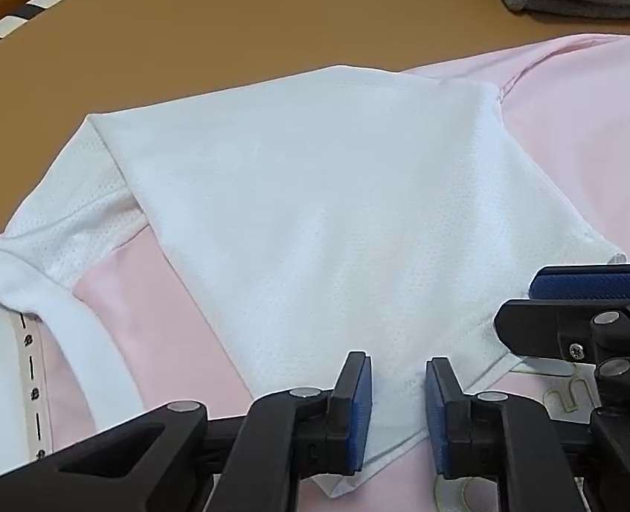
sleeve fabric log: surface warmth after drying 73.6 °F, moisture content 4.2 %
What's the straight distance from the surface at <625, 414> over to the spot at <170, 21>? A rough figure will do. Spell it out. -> thirty-two centimetres
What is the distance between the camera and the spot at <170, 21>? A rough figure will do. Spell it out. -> thirty-two centimetres
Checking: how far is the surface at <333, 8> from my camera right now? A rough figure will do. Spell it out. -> thirty-three centimetres
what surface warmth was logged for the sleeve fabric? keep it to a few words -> 73.6 °F
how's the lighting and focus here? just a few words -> bright and even, slightly soft focus
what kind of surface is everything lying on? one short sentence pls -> it's all lying on a plain brown surface that looks like a tabletop.
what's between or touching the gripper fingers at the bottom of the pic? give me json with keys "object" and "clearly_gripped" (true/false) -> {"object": "white fabric", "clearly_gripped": false}
